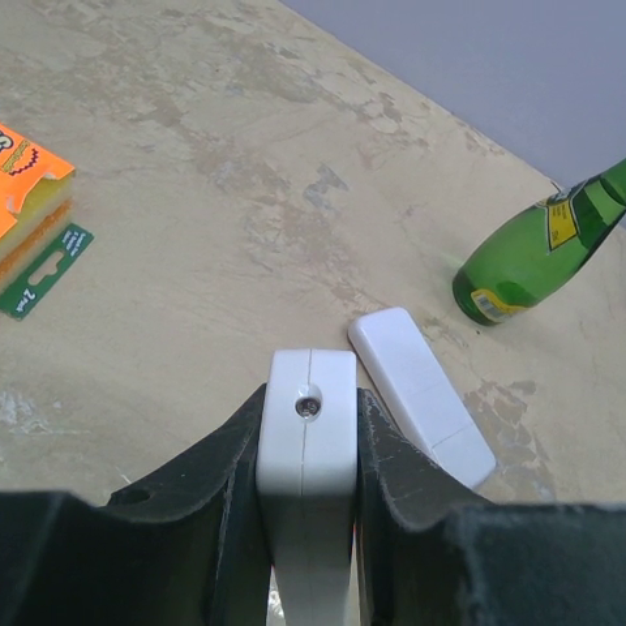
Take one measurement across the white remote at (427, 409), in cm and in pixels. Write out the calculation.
Real span ≈ 13.2 cm
Opposite edges: (370, 314), (474, 487)
Span in the image = sqrt((474 - 370)^2 + (487 - 314)^2) = 202 px
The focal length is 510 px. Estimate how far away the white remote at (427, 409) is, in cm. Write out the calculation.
Depth = focal length * real span / span in the image = 510 * 13.2 / 202 = 33.3 cm
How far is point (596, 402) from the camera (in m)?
0.470
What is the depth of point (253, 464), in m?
0.094
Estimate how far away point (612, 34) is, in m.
0.544
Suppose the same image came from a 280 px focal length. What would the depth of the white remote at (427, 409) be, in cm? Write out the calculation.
Depth = focal length * real span / span in the image = 280 * 13.2 / 202 = 18.3 cm
